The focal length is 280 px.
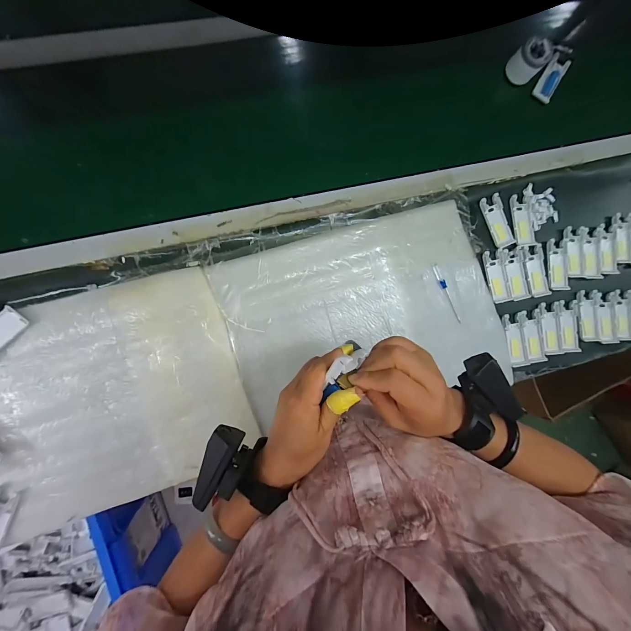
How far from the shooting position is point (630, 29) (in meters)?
0.98

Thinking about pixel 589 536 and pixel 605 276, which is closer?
pixel 589 536

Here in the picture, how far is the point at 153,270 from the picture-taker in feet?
1.58

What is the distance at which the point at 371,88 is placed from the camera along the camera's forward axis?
51.9 centimetres

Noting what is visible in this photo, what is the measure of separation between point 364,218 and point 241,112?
1.054 ft

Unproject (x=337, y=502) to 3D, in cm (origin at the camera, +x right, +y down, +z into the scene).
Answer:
(1.8, 15.4, 23.0)

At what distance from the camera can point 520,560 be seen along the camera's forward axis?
0.18m

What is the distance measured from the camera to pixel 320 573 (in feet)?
0.62

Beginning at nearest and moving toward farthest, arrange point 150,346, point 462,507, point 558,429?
1. point 462,507
2. point 150,346
3. point 558,429

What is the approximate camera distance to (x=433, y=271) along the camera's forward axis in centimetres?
53.1

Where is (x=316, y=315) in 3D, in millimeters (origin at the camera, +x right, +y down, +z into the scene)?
(1, 0, 518)

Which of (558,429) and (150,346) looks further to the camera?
(558,429)

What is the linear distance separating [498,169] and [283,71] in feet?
1.51

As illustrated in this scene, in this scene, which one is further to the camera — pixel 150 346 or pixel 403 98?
pixel 403 98

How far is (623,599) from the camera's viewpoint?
6.07 inches

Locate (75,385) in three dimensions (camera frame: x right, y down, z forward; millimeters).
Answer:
(-392, 114, 456)

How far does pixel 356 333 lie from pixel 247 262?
0.24 metres

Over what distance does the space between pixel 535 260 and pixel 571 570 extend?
1.838ft

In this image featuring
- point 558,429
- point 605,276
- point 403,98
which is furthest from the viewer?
point 558,429

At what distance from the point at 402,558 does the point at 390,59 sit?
27.20 inches

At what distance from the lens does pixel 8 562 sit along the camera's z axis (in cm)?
52.4

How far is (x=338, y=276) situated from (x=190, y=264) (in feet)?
0.86

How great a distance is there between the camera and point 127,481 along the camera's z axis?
18.23 inches
